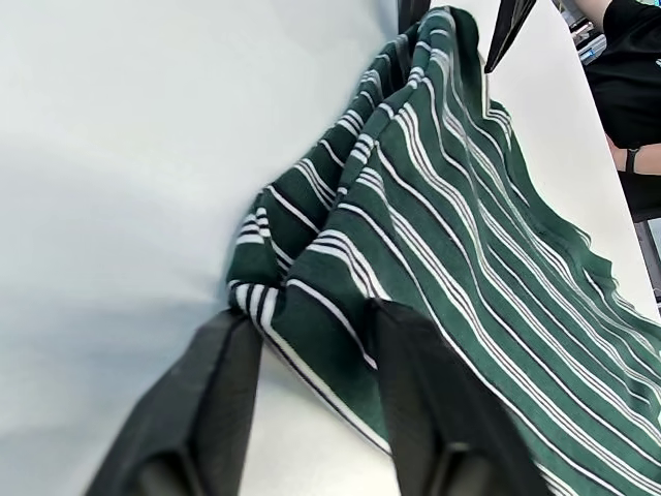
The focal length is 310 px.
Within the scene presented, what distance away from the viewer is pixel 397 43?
179 mm

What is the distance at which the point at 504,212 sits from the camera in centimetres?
20.9

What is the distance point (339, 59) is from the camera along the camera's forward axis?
6.31 inches

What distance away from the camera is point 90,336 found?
0.266 feet

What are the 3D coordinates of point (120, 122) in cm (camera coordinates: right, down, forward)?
(-6.3, -4.5, 9.5)

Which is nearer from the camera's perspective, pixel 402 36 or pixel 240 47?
pixel 240 47

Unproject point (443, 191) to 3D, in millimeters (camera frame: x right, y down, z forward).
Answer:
(58, -39, 156)

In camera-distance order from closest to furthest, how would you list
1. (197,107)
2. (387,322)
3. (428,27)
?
1. (387,322)
2. (197,107)
3. (428,27)

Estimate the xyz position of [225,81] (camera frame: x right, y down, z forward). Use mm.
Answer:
(-39, -72, 120)

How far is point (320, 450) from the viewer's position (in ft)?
0.337

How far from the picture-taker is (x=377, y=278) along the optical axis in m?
0.112

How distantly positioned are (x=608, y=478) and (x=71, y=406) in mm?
258

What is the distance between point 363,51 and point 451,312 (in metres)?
0.148

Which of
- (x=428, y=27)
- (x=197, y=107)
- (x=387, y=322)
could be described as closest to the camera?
(x=387, y=322)

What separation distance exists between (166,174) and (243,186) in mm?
24

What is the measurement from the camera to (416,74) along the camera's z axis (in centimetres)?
16.1

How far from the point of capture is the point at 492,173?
20.6 centimetres

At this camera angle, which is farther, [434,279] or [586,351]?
[586,351]

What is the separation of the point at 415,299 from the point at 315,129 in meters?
0.085

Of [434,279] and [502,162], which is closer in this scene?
[434,279]

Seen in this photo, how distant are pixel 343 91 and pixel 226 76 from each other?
60mm

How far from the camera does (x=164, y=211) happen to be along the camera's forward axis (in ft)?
0.313

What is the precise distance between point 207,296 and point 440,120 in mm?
146
